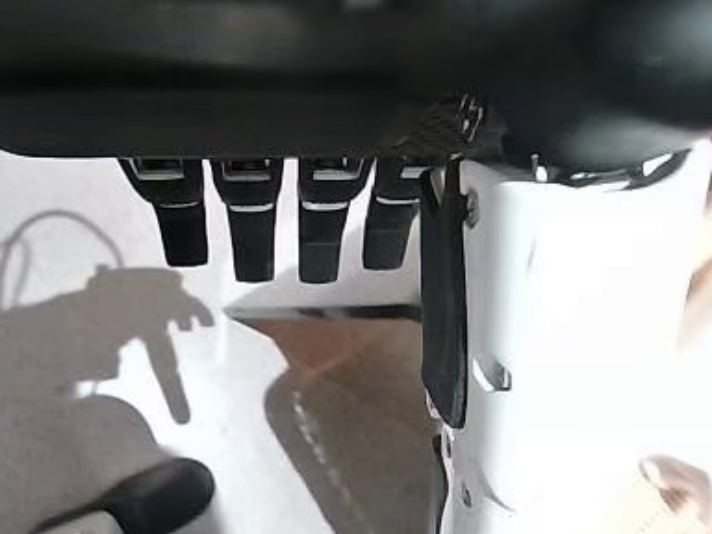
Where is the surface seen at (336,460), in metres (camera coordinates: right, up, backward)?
(-0.021, -0.206, -0.626)

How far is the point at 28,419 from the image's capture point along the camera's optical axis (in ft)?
1.689

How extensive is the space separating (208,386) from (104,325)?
118 millimetres

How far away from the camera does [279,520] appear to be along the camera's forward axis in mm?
588

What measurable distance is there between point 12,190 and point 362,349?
385 mm

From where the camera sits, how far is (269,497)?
0.589 metres

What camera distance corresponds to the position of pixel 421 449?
65.9cm

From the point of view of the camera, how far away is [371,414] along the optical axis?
64.9 cm

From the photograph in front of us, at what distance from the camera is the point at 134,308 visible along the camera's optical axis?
1.867 ft

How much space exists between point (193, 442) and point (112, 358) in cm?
11.4

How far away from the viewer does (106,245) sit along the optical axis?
0.568 metres

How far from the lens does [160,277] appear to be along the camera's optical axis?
583 mm

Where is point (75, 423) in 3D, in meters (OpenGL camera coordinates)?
(-0.263, -0.146, -0.530)

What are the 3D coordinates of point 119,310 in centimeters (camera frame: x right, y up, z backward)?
(-23.0, -4.2, -56.3)

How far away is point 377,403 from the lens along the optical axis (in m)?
0.653
